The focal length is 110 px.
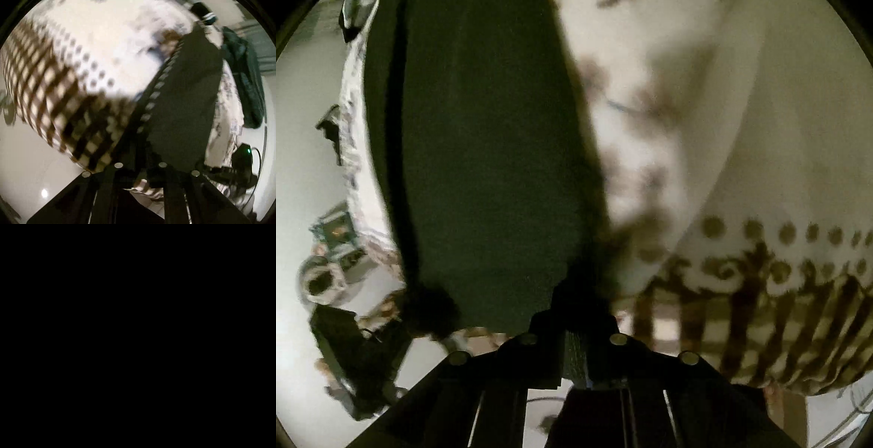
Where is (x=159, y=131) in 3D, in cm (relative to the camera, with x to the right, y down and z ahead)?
(3.1, 2.6, 16.4)

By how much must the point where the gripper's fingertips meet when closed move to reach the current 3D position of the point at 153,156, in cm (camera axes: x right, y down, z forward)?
(1.3, 0.4, -3.9)

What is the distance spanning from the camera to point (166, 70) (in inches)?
7.25

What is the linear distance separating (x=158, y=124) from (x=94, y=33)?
186 millimetres

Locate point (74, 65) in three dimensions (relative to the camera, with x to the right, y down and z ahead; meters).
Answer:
(-0.089, -0.069, 0.113)

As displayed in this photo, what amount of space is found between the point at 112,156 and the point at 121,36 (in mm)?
192

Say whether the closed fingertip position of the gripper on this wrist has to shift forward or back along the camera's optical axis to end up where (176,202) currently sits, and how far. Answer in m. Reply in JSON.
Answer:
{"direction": "back", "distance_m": 0.089}

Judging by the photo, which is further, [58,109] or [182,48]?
[182,48]

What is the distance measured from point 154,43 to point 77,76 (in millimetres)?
158

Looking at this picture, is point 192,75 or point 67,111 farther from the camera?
point 192,75

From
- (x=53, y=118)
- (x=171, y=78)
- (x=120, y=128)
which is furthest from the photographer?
(x=171, y=78)

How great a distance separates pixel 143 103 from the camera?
0.159m

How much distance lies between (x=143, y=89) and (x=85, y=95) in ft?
0.284

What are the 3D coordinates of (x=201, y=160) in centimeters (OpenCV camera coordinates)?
(15.7, 11.5, 21.5)

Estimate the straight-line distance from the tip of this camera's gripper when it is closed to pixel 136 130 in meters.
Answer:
0.021

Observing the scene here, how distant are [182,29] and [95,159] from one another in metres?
0.395

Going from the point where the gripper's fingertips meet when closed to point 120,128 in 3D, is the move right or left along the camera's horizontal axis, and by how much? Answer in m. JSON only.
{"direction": "left", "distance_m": 0.027}

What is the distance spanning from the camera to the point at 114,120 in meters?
0.141

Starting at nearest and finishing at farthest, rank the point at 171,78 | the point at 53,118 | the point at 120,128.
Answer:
1. the point at 53,118
2. the point at 120,128
3. the point at 171,78

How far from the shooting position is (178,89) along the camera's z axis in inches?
7.60

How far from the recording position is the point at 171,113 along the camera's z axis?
0.590 ft

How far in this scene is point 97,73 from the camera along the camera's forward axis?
5.08 inches

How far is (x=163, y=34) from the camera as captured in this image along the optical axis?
188 millimetres

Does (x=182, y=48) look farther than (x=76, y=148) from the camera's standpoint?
Yes

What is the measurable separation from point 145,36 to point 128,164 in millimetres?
213

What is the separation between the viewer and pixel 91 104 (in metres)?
0.126

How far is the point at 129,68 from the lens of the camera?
0.152m
